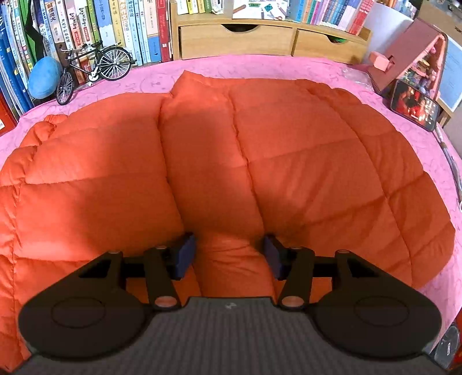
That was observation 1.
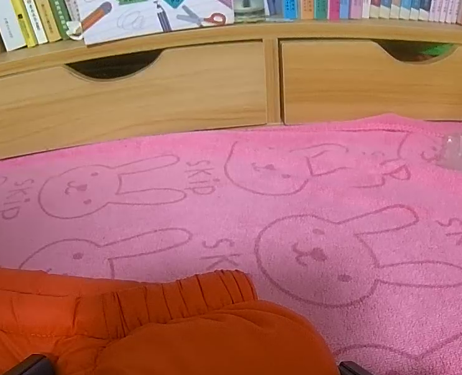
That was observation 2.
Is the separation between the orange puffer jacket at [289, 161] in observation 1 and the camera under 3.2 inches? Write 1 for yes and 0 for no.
0
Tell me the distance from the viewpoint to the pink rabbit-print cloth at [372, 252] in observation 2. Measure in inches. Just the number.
8.9
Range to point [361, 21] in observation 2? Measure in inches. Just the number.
14.0
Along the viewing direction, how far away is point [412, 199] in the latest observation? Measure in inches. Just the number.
10.5
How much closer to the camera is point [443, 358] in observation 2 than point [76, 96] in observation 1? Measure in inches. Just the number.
5.0
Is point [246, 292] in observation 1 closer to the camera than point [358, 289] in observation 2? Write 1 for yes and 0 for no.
1
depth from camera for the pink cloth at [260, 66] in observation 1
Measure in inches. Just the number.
14.0
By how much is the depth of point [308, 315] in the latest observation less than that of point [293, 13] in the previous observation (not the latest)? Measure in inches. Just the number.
5.5
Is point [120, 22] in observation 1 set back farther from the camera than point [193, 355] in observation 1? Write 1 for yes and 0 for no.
1
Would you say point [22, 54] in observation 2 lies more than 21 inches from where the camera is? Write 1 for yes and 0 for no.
0
